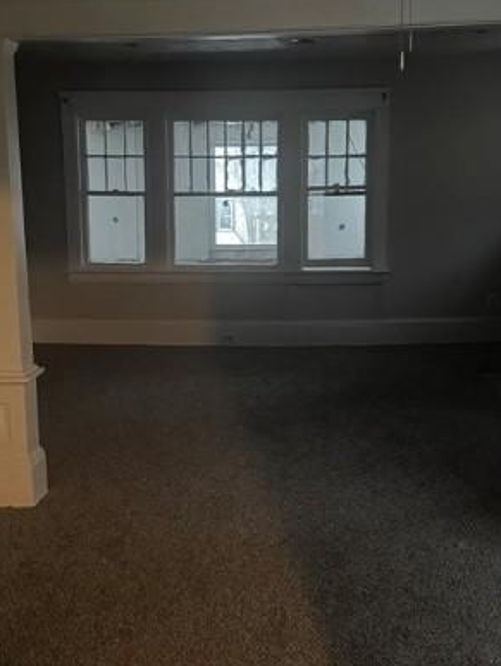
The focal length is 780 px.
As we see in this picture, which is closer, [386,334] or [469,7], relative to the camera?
[469,7]

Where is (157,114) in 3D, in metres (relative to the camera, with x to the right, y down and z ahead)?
(-0.79, -1.85, 6.60)

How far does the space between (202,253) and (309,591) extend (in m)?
4.48

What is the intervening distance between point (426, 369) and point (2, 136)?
3.68 metres

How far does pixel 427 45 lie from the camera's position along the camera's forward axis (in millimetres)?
5947

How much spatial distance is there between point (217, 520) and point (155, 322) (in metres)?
3.66

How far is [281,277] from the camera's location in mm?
6676

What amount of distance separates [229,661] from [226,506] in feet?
3.81

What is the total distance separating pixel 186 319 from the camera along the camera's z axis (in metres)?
6.79

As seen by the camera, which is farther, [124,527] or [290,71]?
[290,71]

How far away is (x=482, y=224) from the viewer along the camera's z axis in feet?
21.7

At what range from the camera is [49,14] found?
3199 millimetres

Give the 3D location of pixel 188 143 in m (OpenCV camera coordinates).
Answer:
(-0.53, -1.63, 6.70)

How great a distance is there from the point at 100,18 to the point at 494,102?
419cm

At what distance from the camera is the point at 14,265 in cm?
338

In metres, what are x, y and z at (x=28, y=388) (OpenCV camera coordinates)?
(-0.99, 0.25, 3.46)

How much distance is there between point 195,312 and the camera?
6.78m

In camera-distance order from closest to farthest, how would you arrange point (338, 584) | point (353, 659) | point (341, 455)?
point (353, 659), point (338, 584), point (341, 455)

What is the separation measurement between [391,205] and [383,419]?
254 cm

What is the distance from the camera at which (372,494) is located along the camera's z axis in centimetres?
358

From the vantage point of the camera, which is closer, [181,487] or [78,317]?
[181,487]

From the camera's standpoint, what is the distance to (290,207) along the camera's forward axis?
6636 mm

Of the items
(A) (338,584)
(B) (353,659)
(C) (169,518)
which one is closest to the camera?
(B) (353,659)
